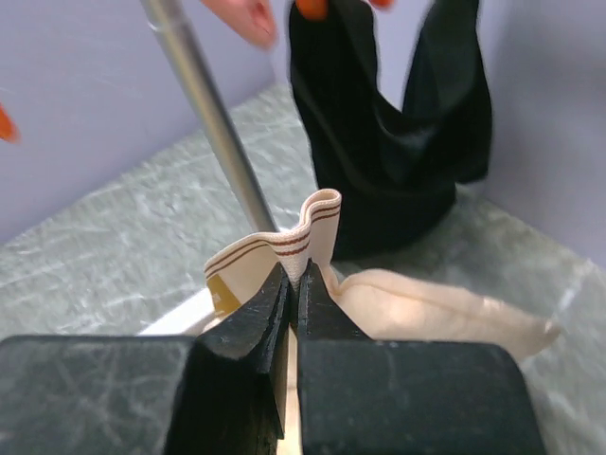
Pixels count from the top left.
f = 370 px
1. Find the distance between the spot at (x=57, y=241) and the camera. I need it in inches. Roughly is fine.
20 in.
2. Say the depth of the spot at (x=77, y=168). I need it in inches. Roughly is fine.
22 in.
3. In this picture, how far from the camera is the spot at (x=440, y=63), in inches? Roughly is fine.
9 in.
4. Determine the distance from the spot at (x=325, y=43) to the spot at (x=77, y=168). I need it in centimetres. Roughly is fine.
51 cm.
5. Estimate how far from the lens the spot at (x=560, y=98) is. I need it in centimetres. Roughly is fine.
28 cm.
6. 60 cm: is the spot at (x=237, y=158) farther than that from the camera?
No.
